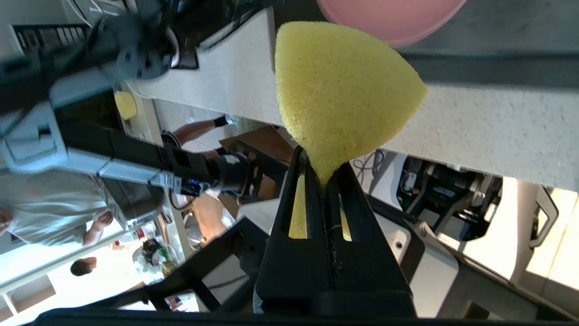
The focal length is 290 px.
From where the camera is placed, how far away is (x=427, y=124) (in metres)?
0.378

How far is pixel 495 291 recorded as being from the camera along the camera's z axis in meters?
0.394

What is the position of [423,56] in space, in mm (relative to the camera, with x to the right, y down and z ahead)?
(179, -147, 396)

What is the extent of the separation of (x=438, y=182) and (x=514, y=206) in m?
0.246

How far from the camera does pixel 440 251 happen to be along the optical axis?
1.461 feet

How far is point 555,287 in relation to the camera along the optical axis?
41.94 inches

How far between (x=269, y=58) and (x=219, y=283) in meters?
0.397

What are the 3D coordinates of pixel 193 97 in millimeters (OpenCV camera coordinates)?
(-277, -186, 810)

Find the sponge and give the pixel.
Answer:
[339,90]

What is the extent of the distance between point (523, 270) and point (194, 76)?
122.7cm

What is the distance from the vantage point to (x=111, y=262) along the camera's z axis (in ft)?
11.311

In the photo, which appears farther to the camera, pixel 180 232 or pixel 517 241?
pixel 180 232

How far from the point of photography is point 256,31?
0.553m

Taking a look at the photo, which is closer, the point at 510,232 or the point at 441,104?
the point at 441,104

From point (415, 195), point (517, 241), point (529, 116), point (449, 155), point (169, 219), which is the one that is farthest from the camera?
point (169, 219)

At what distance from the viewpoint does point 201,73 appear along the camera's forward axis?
738mm

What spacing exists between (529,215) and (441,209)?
25.2cm

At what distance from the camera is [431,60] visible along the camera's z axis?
0.385 meters
